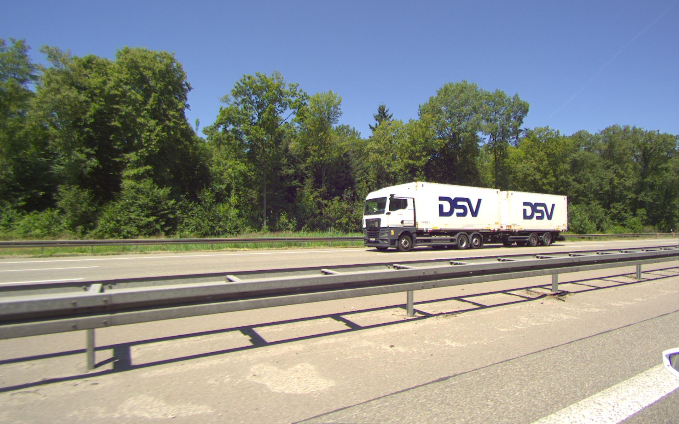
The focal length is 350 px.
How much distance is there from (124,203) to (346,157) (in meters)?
31.5

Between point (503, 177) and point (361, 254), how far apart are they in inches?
2401

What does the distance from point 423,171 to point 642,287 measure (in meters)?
61.3

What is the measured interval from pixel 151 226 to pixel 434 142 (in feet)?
168

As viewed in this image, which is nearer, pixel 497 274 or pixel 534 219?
pixel 497 274

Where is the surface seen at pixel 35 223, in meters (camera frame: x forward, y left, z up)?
(30.67, 26.96, -0.79)

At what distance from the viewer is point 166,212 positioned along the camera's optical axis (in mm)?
34633

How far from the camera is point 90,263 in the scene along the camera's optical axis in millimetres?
12009

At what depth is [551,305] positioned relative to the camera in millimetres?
5861

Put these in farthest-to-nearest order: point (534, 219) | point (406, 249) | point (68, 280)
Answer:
point (534, 219)
point (406, 249)
point (68, 280)

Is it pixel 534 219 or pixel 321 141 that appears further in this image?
pixel 321 141

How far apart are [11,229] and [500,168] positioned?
6858 cm

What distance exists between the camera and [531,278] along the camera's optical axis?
8524 millimetres

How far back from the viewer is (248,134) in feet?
119

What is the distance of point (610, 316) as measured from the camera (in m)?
5.38

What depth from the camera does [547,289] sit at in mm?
7281

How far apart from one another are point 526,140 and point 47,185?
78.7 metres

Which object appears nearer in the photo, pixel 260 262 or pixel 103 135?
pixel 260 262

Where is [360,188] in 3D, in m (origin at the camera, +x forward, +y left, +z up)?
(65.24, -3.40, 4.74)

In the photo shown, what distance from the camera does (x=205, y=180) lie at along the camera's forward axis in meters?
45.6

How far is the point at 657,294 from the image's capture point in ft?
23.2

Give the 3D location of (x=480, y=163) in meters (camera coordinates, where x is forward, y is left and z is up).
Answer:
(75.32, -29.96, 10.71)

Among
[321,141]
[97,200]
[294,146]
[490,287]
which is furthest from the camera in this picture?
[294,146]
